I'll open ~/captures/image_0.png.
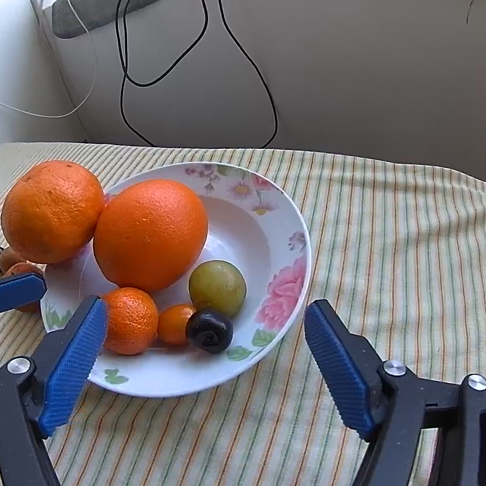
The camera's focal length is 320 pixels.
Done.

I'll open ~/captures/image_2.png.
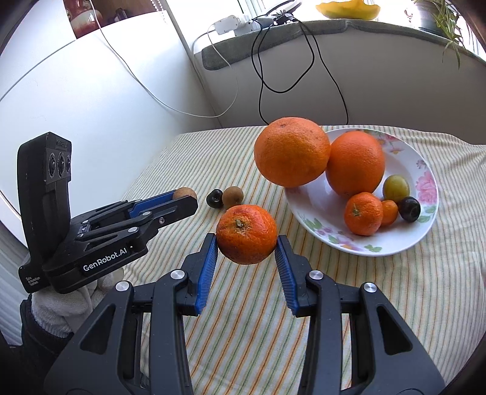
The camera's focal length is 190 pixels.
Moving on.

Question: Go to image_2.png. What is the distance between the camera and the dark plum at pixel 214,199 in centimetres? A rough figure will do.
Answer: 24cm

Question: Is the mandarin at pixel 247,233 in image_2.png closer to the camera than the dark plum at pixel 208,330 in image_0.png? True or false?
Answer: true

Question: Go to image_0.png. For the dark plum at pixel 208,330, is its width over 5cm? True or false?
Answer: false

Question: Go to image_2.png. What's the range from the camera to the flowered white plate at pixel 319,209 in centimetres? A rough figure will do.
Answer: 18cm

